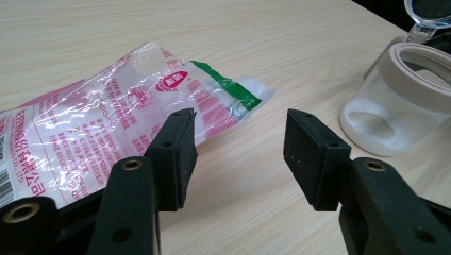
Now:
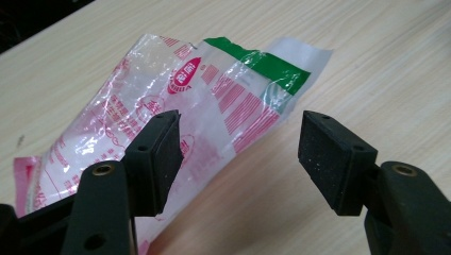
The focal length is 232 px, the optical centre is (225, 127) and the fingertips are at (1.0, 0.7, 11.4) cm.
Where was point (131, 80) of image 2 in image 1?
[129, 71]
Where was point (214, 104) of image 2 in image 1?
[194, 105]
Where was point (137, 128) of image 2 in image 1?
[125, 108]
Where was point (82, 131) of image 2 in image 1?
[79, 97]
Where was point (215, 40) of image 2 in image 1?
[199, 64]
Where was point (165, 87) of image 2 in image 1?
[154, 85]
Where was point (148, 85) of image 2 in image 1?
[141, 79]
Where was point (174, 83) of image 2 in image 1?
[163, 84]
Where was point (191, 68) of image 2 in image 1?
[179, 77]
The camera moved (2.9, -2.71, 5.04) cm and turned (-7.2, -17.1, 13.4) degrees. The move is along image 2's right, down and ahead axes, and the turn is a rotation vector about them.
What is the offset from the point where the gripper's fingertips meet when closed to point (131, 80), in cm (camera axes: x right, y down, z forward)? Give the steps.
Match in image 1: (129, 71)
Lens distortion: small
Corrected for the turn = (129, 71) rotated by (7.2, 17.1, -13.4) degrees = (188, 60)
Shift in x = 188 - 131 = 57 px
Pixels from centre = 188 - 225 = -37 px
Depth = (focal length · move right - pixels from centre · move ahead) / shift = (232 · 2.9 - (-37) · 5.04) / 57 = (672.8 - (-186.48)) / 57 = 859.28 / 57 = 15.1 cm
Right of the camera = (x - centre x) · depth / focal length = (131 - 225) · 15.1 / 232 = -6.1 cm
Down from the camera = (y - centre y) · depth / focal length = (80 - 127) · 15.1 / 232 = -3.1 cm
Offset = (right, down, depth) - fingertips = (-6.1, -3.1, 15.1) - (1.0, 0.7, 11.4) = (-7.1, -3.8, 3.7) cm
Between the fingers? no
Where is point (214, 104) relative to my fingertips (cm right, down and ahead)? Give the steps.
Match in image 1: (194, 105)
Lens distortion: small
Corrected for the turn = (194, 105) rotated by (7.2, 17.1, -13.4) degrees = (255, 75)
Shift in x = 255 - 214 = 41 px
Pixels from centre = 255 - 225 = 30 px
Depth = (focal length · move right - pixels from centre · move ahead) / shift = (232 · 2.9 - 30 · 5.04) / 41 = (672.8 - 151.2) / 41 = 521.6 / 41 = 12.7 cm
Right of the camera = (x - centre x) · depth / focal length = (214 - 225) · 12.7 / 232 = -0.6 cm
Down from the camera = (y - centre y) · depth / focal length = (104 - 127) · 12.7 / 232 = -1.3 cm
Offset = (right, down, depth) - fingertips = (-0.6, -1.3, 12.7) - (1.0, 0.7, 11.4) = (-1.6, -2.0, 1.3) cm
Between the fingers? no
